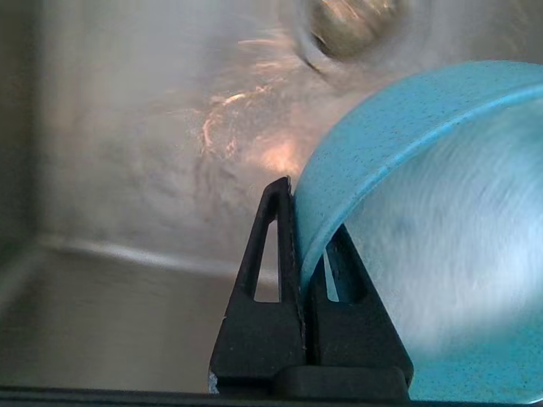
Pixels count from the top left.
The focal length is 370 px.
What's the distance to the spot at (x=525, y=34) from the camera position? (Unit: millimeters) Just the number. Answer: 346
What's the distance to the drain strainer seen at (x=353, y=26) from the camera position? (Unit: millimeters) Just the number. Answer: 330
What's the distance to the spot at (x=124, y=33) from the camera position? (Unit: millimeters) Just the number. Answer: 308
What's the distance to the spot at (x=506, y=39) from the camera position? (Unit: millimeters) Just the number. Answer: 346
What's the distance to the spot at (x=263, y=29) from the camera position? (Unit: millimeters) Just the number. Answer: 322
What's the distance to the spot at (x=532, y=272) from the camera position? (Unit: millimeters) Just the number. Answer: 173
